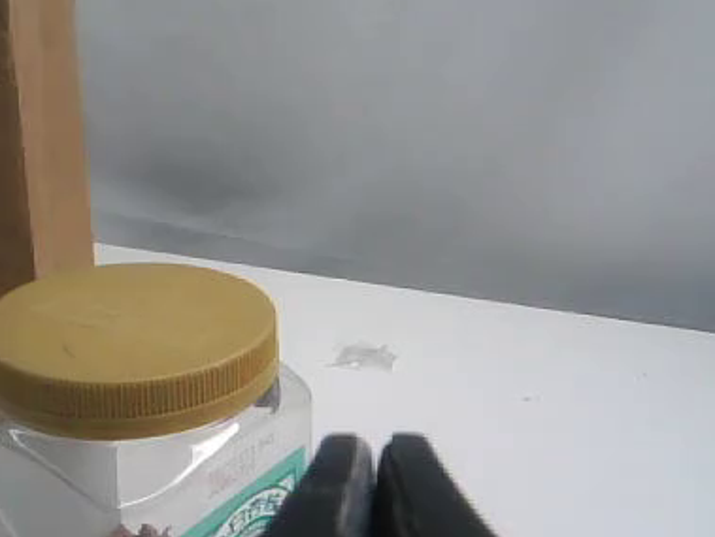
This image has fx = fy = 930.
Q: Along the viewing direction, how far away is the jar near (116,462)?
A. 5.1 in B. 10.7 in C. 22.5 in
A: B.
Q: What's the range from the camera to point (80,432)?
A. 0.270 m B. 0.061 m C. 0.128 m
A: A.
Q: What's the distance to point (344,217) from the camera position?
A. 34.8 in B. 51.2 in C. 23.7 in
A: A.
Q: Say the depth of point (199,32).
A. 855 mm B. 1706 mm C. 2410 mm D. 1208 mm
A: A.
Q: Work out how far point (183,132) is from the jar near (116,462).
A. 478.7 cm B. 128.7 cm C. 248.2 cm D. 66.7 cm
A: D.
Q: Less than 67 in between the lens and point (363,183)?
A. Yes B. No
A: A.
